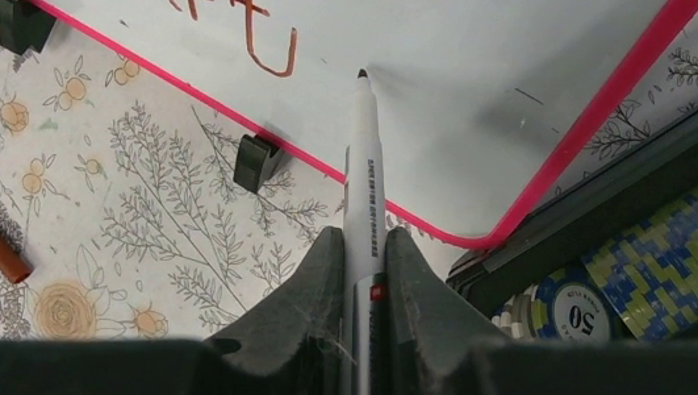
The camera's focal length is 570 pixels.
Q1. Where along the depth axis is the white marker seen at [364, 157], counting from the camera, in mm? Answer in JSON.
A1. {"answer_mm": 148}

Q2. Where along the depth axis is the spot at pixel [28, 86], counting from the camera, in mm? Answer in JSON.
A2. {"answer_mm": 317}

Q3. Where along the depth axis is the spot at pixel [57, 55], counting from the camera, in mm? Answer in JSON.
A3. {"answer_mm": 311}

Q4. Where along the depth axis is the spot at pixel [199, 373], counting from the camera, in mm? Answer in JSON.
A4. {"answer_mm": 38}

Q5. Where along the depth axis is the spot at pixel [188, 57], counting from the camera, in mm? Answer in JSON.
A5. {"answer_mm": 242}

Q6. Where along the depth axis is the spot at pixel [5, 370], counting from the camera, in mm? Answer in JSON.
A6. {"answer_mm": 34}

